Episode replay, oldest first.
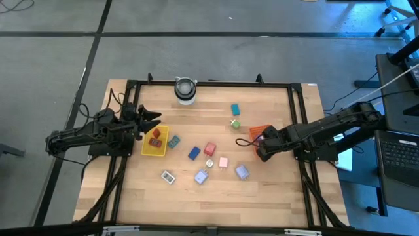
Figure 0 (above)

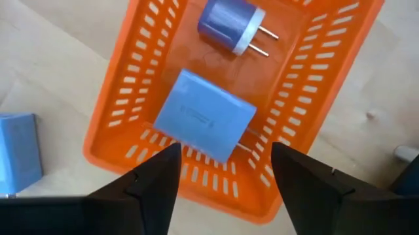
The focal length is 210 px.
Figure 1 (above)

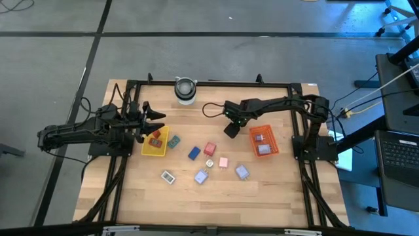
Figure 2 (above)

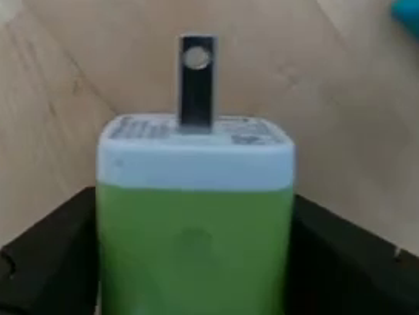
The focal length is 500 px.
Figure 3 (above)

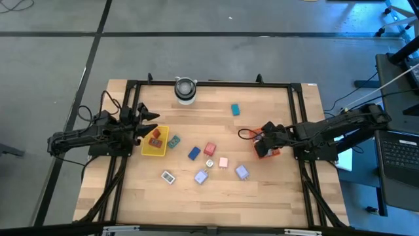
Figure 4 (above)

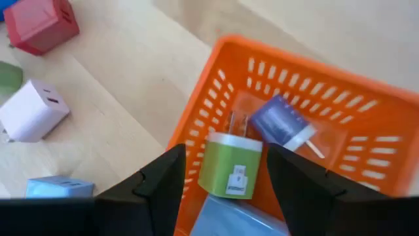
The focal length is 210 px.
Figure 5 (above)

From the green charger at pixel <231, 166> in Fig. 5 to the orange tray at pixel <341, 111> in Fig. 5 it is 8.2 cm.
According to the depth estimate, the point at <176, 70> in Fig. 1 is 15.9 cm from the camera.
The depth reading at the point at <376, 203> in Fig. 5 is 4.5 cm.
